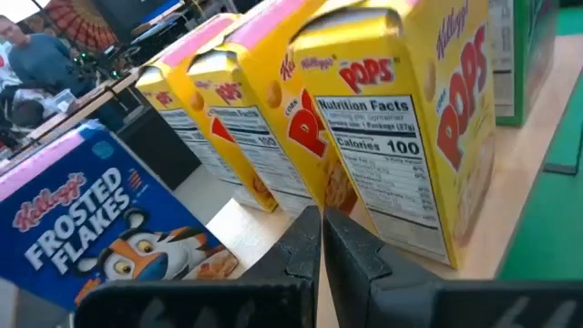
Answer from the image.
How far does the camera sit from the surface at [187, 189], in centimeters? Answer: Around 225.7 cm.
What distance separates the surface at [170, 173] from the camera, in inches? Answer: Around 90.2 in.
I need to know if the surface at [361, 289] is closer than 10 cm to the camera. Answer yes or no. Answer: Yes.
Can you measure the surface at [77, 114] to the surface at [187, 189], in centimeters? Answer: Around 95.0 cm.
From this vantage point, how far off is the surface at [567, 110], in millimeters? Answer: Around 183 mm.
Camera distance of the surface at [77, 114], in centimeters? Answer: Around 212.8 cm.
